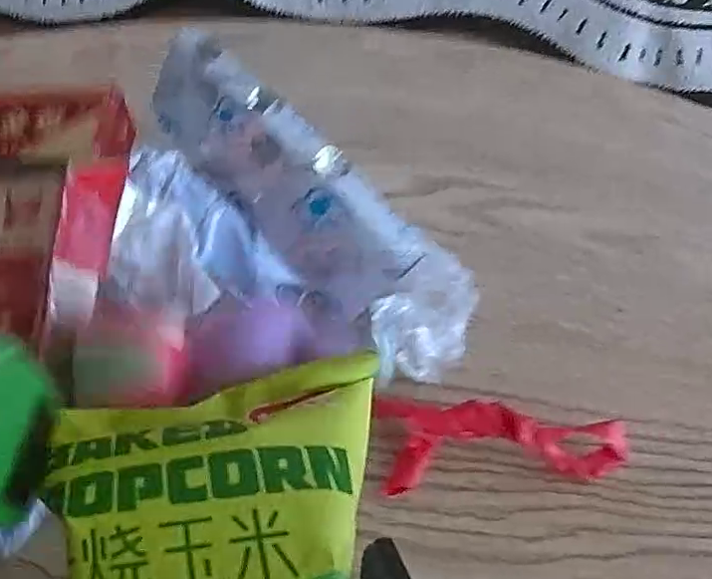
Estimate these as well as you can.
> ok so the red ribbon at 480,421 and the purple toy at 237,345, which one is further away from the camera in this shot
red ribbon
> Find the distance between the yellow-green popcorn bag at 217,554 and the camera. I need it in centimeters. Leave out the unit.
8.4
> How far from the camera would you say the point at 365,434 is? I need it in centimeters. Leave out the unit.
11.1
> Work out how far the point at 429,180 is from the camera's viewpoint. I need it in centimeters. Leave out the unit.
27.2
